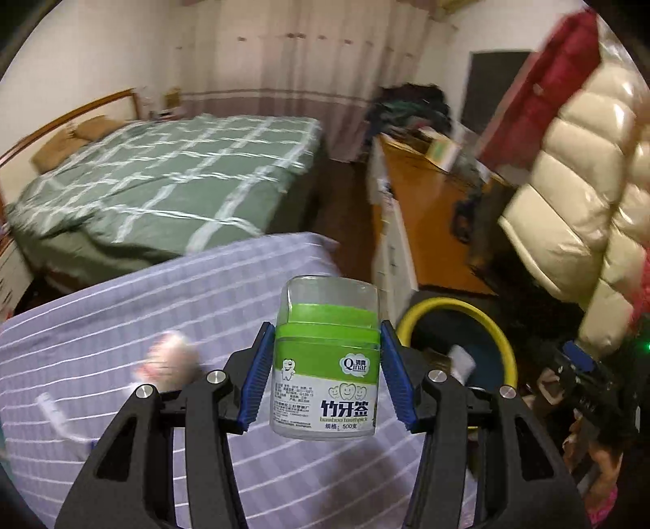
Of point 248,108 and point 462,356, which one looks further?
point 248,108

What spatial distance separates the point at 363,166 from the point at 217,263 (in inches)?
105.48

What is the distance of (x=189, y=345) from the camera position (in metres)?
0.211

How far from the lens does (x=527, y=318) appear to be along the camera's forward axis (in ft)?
1.328

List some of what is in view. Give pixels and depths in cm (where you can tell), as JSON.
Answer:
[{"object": "purple checked tablecloth", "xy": [142, 304], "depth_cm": 25.8}, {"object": "green plaid cover", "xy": [163, 183], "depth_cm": 84.2}, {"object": "wooden desk", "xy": [426, 191], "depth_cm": 106.3}, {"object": "green-and-clear toothpick jar", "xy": [326, 362]}]

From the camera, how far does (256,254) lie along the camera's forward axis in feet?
1.098

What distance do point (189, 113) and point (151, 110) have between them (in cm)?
51.4

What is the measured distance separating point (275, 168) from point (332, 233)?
863mm

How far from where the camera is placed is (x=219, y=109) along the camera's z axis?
2.318 metres

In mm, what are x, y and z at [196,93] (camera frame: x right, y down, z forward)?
(-1513, -2095, 2154)

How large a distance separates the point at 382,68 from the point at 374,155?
1325 mm

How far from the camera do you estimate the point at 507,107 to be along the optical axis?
1.199 ft

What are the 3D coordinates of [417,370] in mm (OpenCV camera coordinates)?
(33, 36, 78)

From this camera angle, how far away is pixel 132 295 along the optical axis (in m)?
0.258

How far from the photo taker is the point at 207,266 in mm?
307

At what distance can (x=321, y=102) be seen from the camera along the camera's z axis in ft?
7.402

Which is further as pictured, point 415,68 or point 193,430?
point 415,68

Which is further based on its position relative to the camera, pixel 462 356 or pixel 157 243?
pixel 157 243
